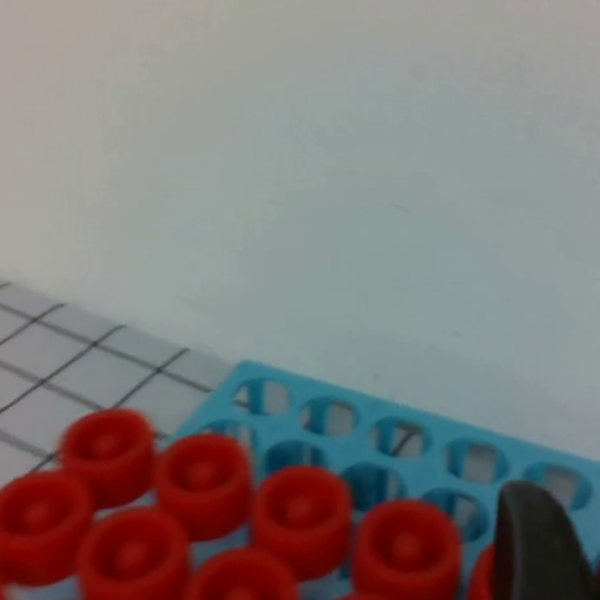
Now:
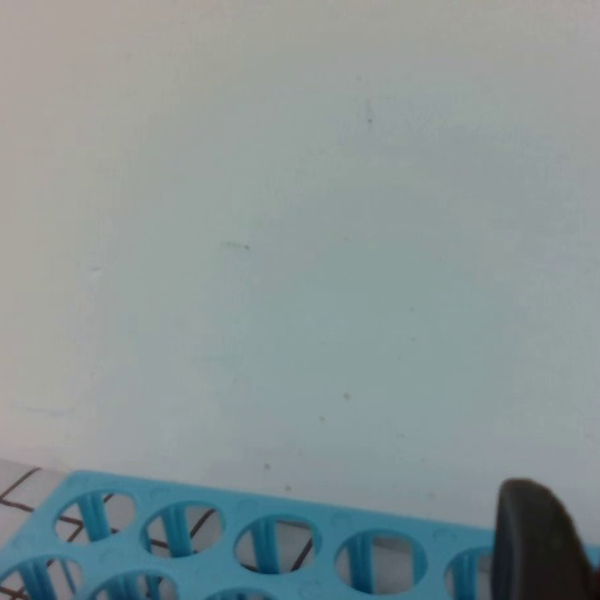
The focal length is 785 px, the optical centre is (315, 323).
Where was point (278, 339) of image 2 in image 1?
[409, 282]
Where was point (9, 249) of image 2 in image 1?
[201, 178]
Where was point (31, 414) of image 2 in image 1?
[190, 306]
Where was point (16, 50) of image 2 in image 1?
[243, 28]
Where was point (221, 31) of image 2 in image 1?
[416, 45]
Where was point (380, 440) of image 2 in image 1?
[476, 371]
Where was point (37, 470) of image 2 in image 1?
[186, 350]
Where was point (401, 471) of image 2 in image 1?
[488, 396]
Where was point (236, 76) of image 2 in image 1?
[421, 80]
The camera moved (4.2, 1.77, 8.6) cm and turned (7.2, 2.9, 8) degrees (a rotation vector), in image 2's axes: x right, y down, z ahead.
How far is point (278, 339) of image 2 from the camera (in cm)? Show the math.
Same point in image 1: (409, 282)
Lens distortion: small
Without the rotation = (409, 282) rotated by (-7.2, -2.9, -8) degrees = (369, 371)
Shift in x = 369 - 278 = 91 px
Pixels from centre = 369 - 315 = 54 px
Depth = (focal length · move right - pixels from centre · move ahead) / shift = (785 · 4.2 - 54 · 8.6) / 91 = (3297 - 464.4) / 91 = 2832.6 / 91 = 31.1 cm
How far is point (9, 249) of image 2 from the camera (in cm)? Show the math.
Same point in image 1: (201, 178)
Lens distortion: small
Without the rotation = (201, 178) rotated by (-7.2, -2.9, -8) degrees = (150, 297)
Shift in x = 150 - 9 = 141 px
Pixels from centre = 150 - 315 = -165 px
Depth = (focal length · move right - pixels from centre · move ahead) / shift = (785 · 4.2 - (-165) · 8.6) / 141 = (3297 - (-1419)) / 141 = 4716 / 141 = 33.4 cm
